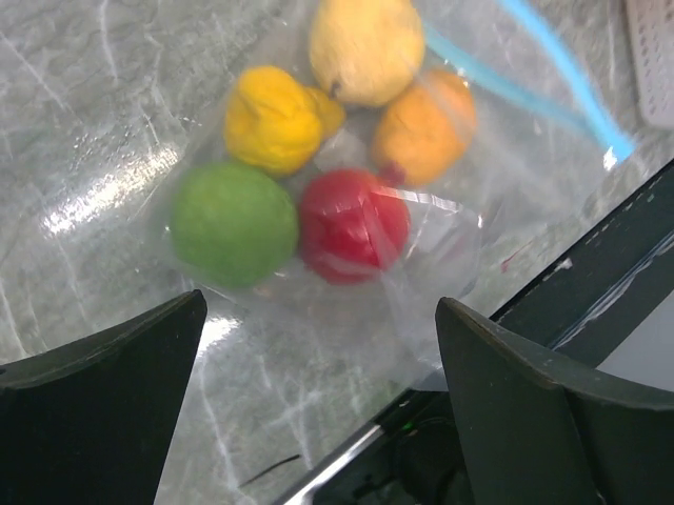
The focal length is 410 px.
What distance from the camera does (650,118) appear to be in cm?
40.9

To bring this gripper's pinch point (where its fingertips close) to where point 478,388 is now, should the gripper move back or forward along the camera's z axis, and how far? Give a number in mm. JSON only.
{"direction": "back", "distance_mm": 43}

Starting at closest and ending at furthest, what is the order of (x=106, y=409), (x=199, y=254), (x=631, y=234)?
1. (x=106, y=409)
2. (x=199, y=254)
3. (x=631, y=234)

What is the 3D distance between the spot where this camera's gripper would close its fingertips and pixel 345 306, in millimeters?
173

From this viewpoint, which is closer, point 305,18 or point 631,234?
point 305,18

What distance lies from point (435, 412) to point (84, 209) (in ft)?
0.994

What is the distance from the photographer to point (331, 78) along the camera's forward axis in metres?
0.242

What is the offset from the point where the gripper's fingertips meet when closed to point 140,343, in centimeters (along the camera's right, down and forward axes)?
(-4.3, 0.4, -4.7)

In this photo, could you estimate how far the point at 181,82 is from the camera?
0.265m

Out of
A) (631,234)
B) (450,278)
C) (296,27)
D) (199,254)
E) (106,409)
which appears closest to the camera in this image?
(106,409)

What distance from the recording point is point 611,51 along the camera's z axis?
0.383 m

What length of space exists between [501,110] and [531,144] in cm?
4.3

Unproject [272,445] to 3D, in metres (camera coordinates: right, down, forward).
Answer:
(-0.048, 0.145, 0.311)

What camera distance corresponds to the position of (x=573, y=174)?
1.258ft

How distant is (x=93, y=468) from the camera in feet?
0.276

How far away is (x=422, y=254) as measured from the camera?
0.338 m

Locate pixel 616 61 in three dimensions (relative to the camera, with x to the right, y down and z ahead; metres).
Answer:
(0.267, -0.184, 0.387)

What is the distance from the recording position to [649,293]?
427 millimetres

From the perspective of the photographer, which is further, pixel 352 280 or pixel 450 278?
pixel 450 278

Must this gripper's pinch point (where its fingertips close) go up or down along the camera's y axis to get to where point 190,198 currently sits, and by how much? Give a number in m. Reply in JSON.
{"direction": "up", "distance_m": 0.048}

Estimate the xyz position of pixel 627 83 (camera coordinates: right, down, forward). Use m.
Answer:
(0.282, -0.166, 0.394)

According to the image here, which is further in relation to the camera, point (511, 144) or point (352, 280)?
point (511, 144)

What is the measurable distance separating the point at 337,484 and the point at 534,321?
22.8 centimetres

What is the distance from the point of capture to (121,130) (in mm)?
257

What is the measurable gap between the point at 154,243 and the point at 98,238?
0.033 meters

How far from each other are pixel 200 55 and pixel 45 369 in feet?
0.806

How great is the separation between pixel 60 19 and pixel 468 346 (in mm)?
287
